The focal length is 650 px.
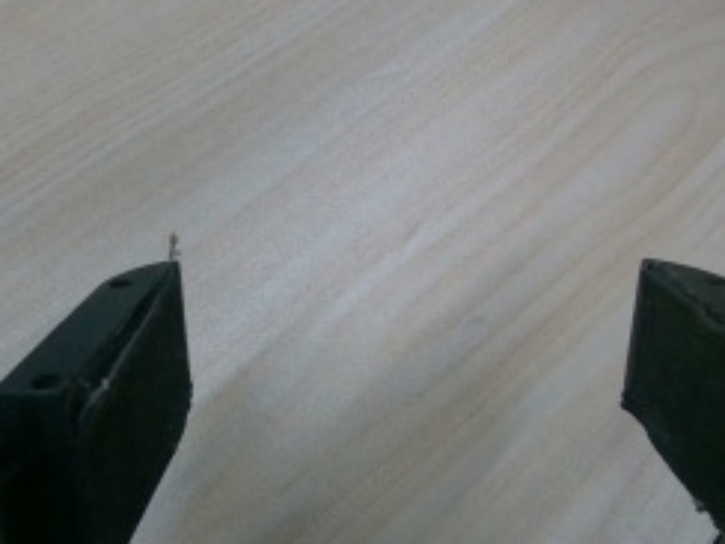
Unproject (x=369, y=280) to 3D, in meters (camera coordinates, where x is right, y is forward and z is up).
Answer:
(0.002, 0.133, -0.002)

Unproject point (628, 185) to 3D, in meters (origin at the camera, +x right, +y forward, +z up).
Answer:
(0.061, 0.148, 0.020)

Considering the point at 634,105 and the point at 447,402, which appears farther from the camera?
the point at 634,105

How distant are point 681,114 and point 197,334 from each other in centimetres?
12.6

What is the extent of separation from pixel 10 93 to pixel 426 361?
0.361 ft

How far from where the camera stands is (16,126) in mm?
141

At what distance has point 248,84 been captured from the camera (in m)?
0.150

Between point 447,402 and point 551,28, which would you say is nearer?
point 447,402

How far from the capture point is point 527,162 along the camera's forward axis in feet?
0.486

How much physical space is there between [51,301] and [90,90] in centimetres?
5.2

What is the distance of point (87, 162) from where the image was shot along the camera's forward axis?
13.9cm

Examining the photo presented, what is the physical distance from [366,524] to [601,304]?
0.065m

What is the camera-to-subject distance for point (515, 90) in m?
0.156

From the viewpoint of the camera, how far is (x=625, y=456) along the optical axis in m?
0.123

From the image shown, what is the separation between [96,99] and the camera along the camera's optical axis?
0.145m

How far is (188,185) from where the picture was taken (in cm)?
13.8

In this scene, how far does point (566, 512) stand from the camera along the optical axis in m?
0.118

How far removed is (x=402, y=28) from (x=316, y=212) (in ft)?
0.188

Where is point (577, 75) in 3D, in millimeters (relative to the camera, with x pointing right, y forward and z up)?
(54, 159, 49)

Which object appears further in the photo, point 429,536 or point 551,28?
point 551,28

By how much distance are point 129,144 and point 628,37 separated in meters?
0.128
